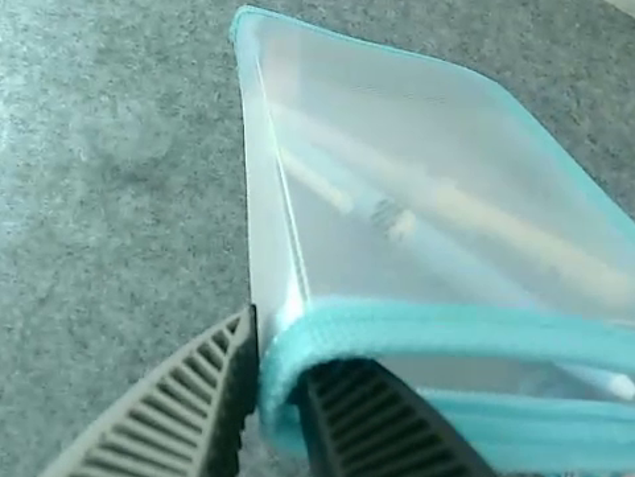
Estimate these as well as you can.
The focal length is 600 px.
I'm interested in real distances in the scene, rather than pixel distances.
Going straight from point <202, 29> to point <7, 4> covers 3 inches.
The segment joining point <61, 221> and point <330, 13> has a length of 6 inches.
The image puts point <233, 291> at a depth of 8 inches.
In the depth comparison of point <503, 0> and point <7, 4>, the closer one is point <7, 4>.
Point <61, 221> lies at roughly 8 inches from the camera.
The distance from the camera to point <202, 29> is 9 inches.
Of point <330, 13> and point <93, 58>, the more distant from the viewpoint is point <330, 13>.
